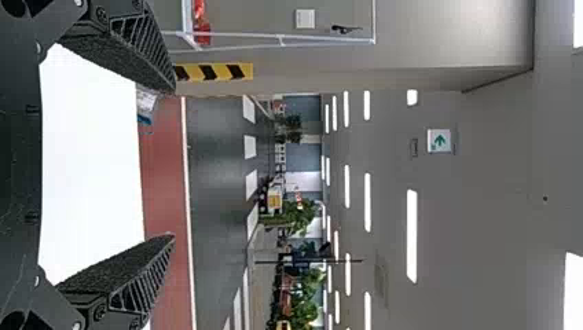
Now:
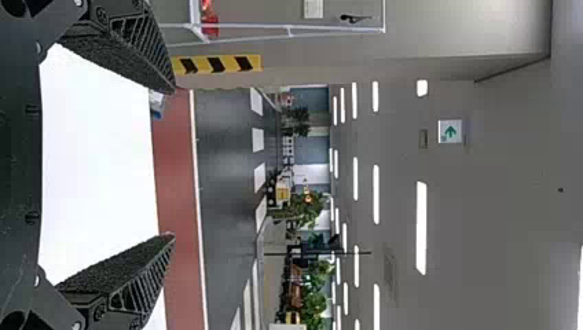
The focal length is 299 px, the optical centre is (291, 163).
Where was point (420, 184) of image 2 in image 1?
[410, 192]
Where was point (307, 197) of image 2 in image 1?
[299, 204]
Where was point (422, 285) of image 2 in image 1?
[413, 293]
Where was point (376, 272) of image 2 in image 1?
[367, 280]
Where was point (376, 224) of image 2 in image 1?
[367, 232]
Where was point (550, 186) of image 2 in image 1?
[534, 194]
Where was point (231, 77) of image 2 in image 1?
[223, 85]
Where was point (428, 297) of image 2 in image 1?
[418, 305]
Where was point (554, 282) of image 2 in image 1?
[541, 289]
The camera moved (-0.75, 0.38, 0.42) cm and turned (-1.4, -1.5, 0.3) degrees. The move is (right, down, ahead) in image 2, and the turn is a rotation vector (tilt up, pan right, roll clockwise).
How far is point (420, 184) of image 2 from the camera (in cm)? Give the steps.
Match in image 1: (410, 192)
Lens distortion: small
Without the rotation = (410, 192) rotated by (1.4, 1.5, -0.3) degrees = (419, 184)
Disparity in x = 419 - 420 = -1 px, too small to triangulate
Depth by eye ≈ 408.7 cm
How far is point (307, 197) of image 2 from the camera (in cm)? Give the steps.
Match in image 1: (299, 204)
Lens distortion: small
Without the rotation = (299, 204) rotated by (1.4, 1.5, -0.3) degrees = (307, 197)
Disparity in x = 307 - 307 = 0 px, too small to triangulate
Depth by eye ≈ 954.8 cm
